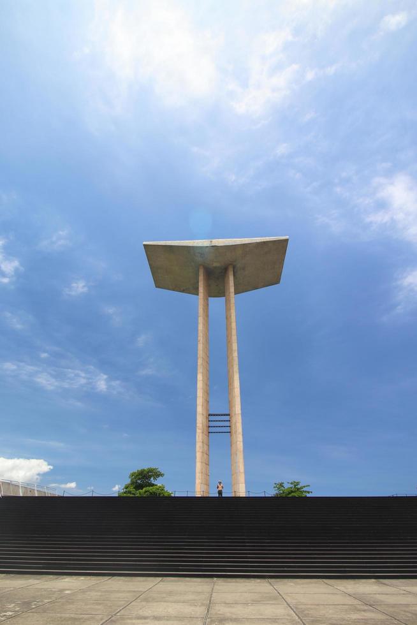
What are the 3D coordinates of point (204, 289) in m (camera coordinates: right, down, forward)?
(-0.35, -1.92, 31.06)

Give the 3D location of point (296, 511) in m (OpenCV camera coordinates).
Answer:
(3.60, 8.09, 14.93)

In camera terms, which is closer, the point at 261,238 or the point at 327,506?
the point at 327,506

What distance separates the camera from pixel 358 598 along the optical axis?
7246 mm

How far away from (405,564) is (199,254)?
23812 mm

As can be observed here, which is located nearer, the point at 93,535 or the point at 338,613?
the point at 338,613

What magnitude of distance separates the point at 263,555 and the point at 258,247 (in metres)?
22.6

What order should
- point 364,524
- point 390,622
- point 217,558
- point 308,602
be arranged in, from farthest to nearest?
point 364,524, point 217,558, point 308,602, point 390,622

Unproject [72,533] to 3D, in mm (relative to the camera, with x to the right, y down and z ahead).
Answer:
(-4725, 7668, 12719)

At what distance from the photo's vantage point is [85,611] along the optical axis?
239 inches

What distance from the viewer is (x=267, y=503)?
15.8 meters

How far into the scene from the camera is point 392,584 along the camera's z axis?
8992 mm

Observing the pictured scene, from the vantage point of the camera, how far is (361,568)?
10.1m

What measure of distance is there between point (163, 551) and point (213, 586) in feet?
10.6

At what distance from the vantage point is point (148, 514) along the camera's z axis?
47.3 feet

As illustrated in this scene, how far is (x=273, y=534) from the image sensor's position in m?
12.3

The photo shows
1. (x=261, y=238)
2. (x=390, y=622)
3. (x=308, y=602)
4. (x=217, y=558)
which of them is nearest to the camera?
(x=390, y=622)

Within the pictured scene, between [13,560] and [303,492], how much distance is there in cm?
2770

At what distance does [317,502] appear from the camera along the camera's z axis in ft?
53.2

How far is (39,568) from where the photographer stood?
1039 centimetres

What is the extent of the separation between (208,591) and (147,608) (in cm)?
214

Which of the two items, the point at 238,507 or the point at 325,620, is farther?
the point at 238,507

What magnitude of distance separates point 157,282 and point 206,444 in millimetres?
15410
